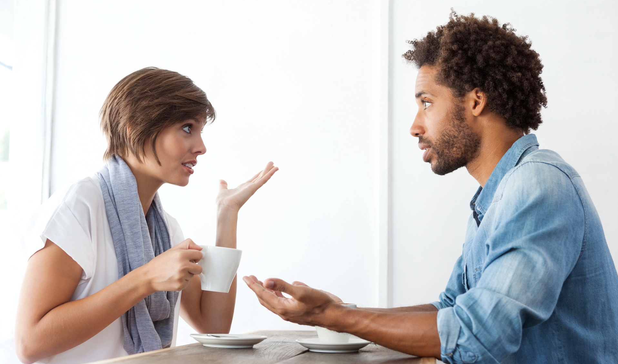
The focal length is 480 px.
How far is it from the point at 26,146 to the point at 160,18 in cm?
92

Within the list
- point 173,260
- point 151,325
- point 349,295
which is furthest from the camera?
point 349,295

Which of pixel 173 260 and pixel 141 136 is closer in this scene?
pixel 173 260

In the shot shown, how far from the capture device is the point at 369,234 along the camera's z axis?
2.14 m

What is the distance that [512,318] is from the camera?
2.57 feet

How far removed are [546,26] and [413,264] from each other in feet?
3.99

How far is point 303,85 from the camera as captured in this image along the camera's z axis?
2.28m

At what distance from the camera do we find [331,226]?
2.17 m

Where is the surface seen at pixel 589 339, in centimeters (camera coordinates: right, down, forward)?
(55, 31, 93)

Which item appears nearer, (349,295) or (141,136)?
(141,136)

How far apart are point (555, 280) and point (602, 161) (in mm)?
1476

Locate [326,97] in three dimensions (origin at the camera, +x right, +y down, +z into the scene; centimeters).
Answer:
(8, -40, 225)

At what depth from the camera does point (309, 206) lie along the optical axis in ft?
7.22

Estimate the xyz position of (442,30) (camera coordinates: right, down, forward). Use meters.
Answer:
(0.41, -0.47, 1.47)

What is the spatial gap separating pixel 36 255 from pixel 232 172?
123 centimetres

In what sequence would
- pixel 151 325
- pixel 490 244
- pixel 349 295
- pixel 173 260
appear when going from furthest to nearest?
pixel 349 295 > pixel 151 325 > pixel 173 260 > pixel 490 244

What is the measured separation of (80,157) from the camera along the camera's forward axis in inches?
95.5

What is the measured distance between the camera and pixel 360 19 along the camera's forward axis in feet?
7.45

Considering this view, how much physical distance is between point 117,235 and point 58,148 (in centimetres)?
137

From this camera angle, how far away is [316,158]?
2229 millimetres

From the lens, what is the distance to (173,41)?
2.43m

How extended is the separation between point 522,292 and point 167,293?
3.41 ft

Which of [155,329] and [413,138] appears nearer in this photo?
[155,329]
